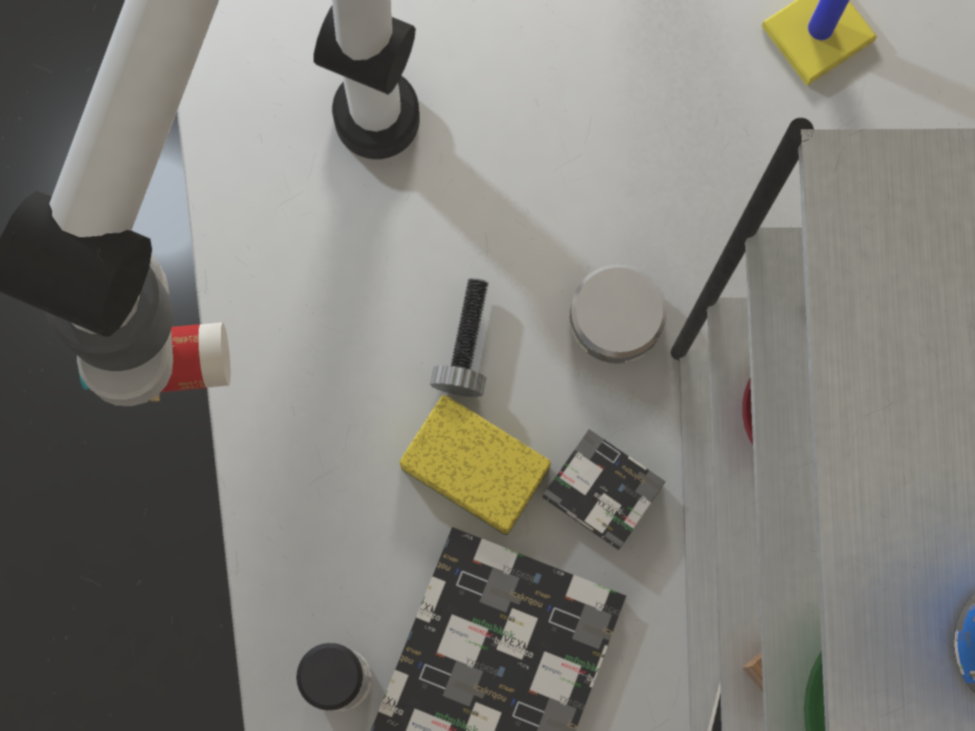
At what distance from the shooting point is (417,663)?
147.9 centimetres

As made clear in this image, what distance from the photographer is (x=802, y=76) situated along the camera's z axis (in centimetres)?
159.6

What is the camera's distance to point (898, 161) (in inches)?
37.69

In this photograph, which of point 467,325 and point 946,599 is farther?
point 467,325

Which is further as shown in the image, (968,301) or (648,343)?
(648,343)

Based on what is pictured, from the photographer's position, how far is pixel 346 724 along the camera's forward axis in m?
1.484

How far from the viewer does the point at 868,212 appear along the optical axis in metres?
0.951

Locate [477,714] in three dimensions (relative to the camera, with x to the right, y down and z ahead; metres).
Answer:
(-0.009, 0.298, 1.471)

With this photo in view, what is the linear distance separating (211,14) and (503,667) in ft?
2.395

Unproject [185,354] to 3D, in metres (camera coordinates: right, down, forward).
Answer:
(-0.205, -0.007, 1.167)

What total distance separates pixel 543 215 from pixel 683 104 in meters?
0.169

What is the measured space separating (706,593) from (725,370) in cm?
25.3

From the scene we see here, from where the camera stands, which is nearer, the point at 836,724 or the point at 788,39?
the point at 836,724

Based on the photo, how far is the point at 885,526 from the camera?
0.917 meters

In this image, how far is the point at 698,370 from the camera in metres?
1.537

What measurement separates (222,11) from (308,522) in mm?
488

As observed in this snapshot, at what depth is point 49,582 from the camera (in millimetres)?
2289
